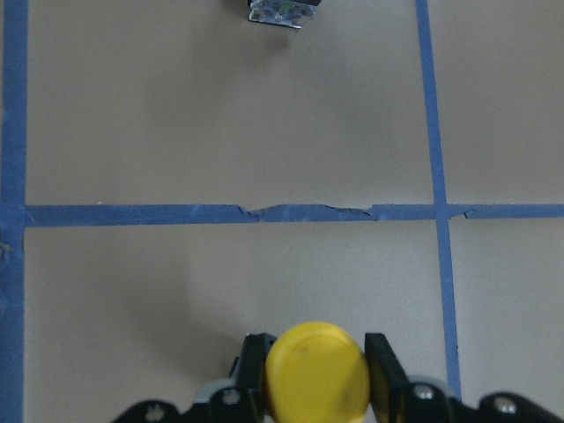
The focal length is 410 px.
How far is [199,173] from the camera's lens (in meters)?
0.213

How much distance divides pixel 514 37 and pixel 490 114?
6.9 centimetres

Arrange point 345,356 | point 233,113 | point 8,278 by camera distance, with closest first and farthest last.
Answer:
point 345,356 → point 8,278 → point 233,113

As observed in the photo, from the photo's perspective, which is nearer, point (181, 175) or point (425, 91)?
point (181, 175)

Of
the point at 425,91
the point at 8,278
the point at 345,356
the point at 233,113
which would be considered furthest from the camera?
the point at 425,91

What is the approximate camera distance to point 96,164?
0.196 m

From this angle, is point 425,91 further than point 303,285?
Yes

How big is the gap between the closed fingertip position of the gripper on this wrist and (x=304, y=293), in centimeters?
6.8

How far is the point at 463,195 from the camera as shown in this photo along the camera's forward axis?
272 mm

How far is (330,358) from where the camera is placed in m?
0.137

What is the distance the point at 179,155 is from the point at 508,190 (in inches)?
8.88

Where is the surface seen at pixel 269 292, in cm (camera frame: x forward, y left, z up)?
(21.9, 1.0, -4.5)

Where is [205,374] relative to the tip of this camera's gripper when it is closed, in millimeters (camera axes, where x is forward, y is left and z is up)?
(44, 52, -23)

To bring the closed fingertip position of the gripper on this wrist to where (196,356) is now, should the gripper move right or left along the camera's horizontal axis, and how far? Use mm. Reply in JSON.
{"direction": "left", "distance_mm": 56}

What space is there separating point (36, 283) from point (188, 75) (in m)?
0.125

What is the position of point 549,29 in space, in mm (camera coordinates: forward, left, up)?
(318, -206, 141)

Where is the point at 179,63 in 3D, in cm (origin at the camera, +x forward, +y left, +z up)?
(21.4, 5.7, 7.6)

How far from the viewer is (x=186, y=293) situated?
8.05 inches

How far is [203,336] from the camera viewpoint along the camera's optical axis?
20.5cm

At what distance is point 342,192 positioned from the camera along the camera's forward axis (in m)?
0.240

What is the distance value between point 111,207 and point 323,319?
0.127m

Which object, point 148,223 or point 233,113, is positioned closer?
point 148,223

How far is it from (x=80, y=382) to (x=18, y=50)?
15.6 centimetres

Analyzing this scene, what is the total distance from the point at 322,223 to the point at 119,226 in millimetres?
108

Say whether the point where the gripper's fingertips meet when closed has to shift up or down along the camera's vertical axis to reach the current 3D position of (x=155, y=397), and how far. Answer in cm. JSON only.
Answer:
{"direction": "down", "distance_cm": 3.1}

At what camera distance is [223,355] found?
0.682 ft

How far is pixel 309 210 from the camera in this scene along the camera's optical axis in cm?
23.2
